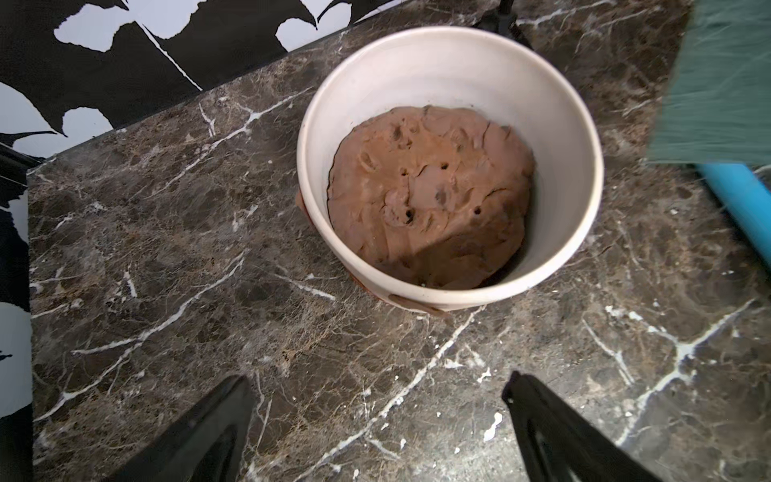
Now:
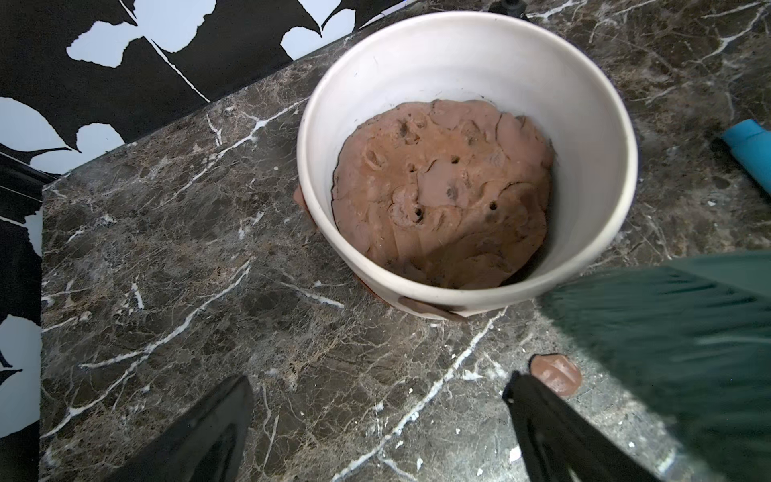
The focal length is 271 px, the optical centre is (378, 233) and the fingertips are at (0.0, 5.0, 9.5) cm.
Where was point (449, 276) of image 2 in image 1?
[435, 274]
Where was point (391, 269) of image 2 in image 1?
[382, 268]
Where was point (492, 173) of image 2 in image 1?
[478, 179]
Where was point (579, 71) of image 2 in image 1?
[557, 90]
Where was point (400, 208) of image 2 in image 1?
[392, 210]
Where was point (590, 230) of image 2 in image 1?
[562, 236]
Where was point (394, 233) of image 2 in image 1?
[386, 233]
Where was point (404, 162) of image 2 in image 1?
[397, 165]
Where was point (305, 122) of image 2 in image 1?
[305, 125]
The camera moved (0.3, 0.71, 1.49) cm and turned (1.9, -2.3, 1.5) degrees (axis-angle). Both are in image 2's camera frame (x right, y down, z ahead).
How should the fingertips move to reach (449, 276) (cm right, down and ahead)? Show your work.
In image 1: (435, 274)
Lens distortion: small
With the camera's turn undone = (435, 274) rotated by (-1.9, 2.3, -1.5) degrees = (448, 282)
Disparity in y = 282 − 276 = 6 px, too small to triangulate
Depth by eye ≈ 20.8 cm
Right of the camera ≈ 5.4 cm
Down from the camera ≈ 3.1 cm
From the fingertips = (right, down, depth) − fingertips = (5.4, 3.1, 20.8) − (0.0, 5.0, 9.5) = (5.4, -1.9, 11.3) cm
If I closed now, would that point be between the fingertips? no
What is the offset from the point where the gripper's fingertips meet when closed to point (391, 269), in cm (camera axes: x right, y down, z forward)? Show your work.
In image 1: (382, 268)
Lens distortion: small
With the camera's turn undone = (382, 268) rotated by (-1.9, 2.3, -1.5) degrees = (394, 277)
Disparity in y = 277 − 269 = 8 px, too small to triangulate
Depth by eye ≈ 21.3 cm
Right of the camera = (x − centre x) × depth ÷ focal length = (391 − 378) × 21.3 ÷ 271 = 1.0 cm
Down from the camera = (y − centre y) × depth ÷ focal length = (269 − 233) × 21.3 ÷ 271 = 2.8 cm
From the fingertips = (right, down, depth) − fingertips = (1.0, 2.8, 21.3) − (0.0, 5.0, 9.5) = (1.0, -2.2, 11.8) cm
If I closed now, would that point be between the fingertips? no
